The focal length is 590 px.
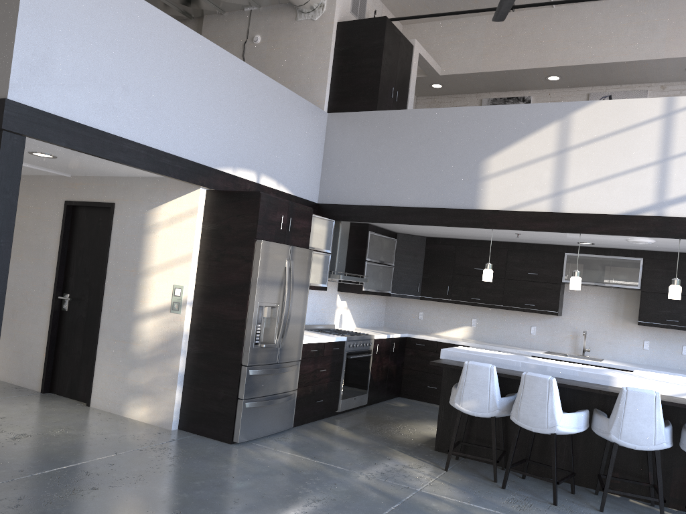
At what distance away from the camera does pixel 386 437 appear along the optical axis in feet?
19.4

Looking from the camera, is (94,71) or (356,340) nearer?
(94,71)

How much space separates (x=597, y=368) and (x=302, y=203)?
3.52 metres

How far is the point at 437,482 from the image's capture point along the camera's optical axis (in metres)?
4.66

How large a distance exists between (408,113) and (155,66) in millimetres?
2928

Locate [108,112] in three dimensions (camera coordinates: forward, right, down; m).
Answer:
(4.42, -1.75, -1.15)

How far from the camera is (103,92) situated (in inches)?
172

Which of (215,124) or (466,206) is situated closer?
(215,124)

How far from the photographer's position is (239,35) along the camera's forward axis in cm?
788

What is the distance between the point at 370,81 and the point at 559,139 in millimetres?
2315

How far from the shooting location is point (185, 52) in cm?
505

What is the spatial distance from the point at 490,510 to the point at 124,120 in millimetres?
3947

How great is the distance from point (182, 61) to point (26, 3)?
4.57 ft

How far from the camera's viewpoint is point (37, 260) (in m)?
6.38

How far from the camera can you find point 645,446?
14.2ft

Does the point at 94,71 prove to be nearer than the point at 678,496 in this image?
Yes

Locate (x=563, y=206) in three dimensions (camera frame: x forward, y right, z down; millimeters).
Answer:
(5783, 2143, -582)

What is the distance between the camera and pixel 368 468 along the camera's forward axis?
4.82 metres

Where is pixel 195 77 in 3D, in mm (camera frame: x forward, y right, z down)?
(5181, -1282, -1649)

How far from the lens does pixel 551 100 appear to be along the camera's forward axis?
8.59 metres

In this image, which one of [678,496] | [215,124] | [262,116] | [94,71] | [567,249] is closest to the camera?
[94,71]

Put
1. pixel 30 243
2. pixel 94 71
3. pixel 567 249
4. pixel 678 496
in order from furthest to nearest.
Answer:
1. pixel 567 249
2. pixel 30 243
3. pixel 678 496
4. pixel 94 71

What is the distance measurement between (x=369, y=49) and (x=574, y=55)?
2.77 m
